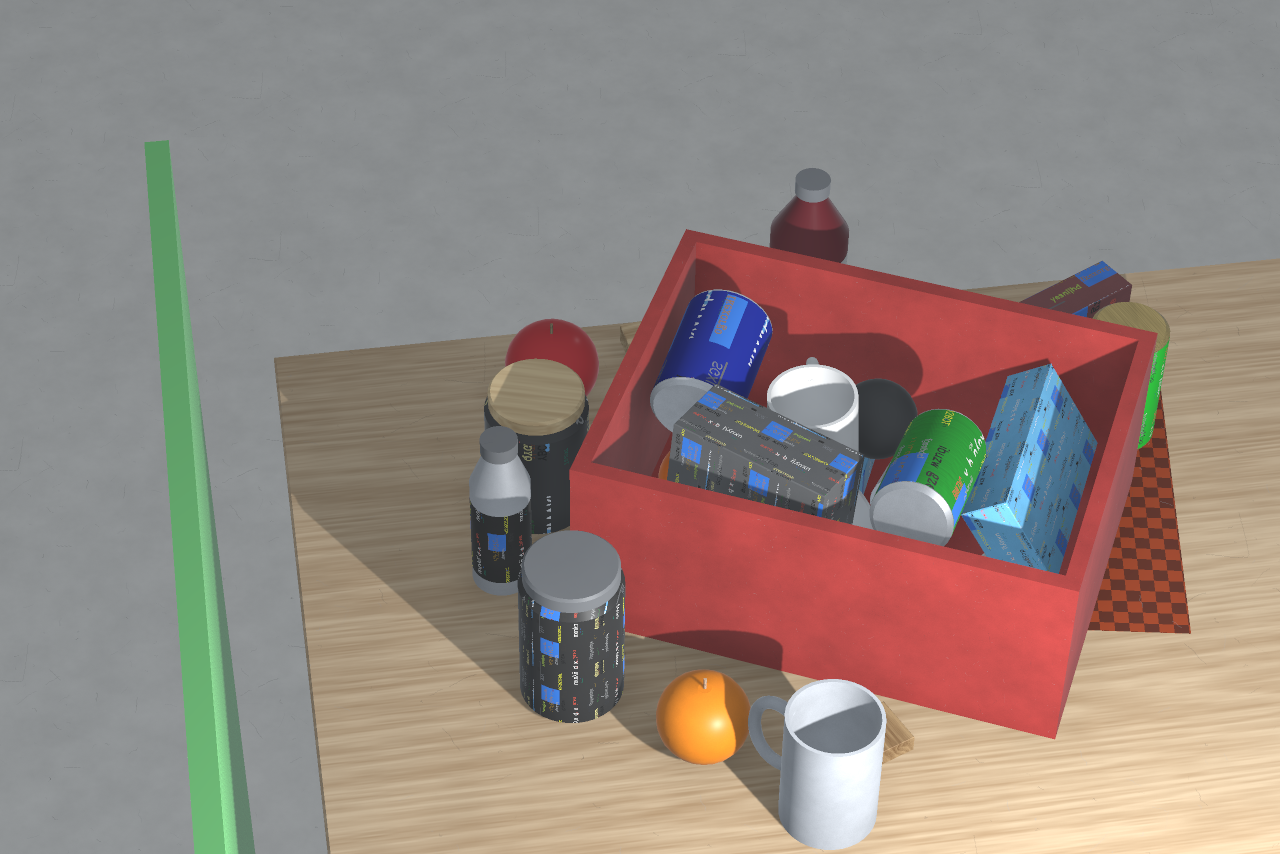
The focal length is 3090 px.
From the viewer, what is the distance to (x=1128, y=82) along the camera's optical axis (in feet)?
13.922

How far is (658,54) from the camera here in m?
4.276

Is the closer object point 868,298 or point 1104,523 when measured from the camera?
point 1104,523

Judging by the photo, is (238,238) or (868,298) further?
(238,238)

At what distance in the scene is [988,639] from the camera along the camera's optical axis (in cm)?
236.1

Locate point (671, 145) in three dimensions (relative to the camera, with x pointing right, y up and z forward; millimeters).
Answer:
(42, 377, 4134)

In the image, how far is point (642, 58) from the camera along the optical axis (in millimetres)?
4269

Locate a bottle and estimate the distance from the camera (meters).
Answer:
(499,512), 2.449 meters

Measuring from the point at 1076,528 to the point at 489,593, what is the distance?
49.2 cm

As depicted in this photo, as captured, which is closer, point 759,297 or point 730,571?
point 730,571

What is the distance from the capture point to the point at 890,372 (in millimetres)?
2605

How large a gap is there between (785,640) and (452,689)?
0.873 ft

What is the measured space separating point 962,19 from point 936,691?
6.842ft

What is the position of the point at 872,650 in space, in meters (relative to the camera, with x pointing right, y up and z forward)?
(0.181, -0.174, 2.411)

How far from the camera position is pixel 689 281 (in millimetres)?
2584

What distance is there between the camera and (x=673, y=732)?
2.356 m

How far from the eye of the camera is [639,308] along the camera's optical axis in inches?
153.57

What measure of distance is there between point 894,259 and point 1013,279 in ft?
0.507

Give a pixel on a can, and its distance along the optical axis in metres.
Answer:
(929,477), 2.348 metres
